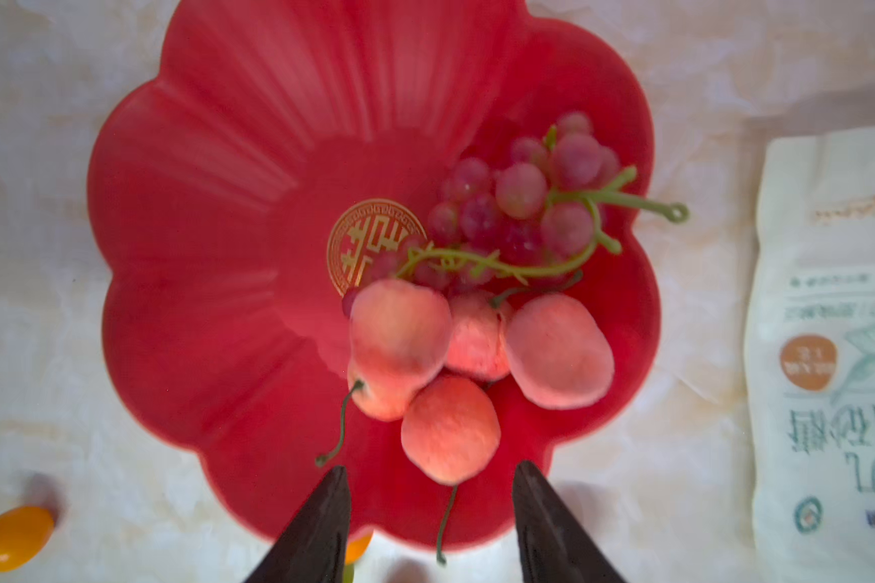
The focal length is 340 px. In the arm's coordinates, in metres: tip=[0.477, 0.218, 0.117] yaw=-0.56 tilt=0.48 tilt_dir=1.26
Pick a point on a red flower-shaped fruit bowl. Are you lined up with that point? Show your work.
Red flower-shaped fruit bowl: pixel (210, 236)
Where the gripper would land: (442, 418)
Gap right in the image ≈ -0.125 m
Gap up in the image ≈ 0.076 m
Image right, in the arm's axes = (cos(yaw), sin(yaw)) = (cos(-0.56), sin(-0.56)) = (0.847, -0.531)
Image up, in the arm's axes = (-sin(yaw), cos(yaw)) = (0.531, 0.847)
Move = gap right · image right + gap up · image up = -0.125 · (0.847, -0.531) + 0.076 · (0.531, 0.847) = (-0.066, 0.131) m
New position = tip + move = (0.477, 0.218) + (-0.066, 0.131) = (0.411, 0.349) m
Distance to move = √((-0.066)² + 0.131²) = 0.147 m
Lined up (within 0.02 m)? 0.147 ≥ 0.02, so no
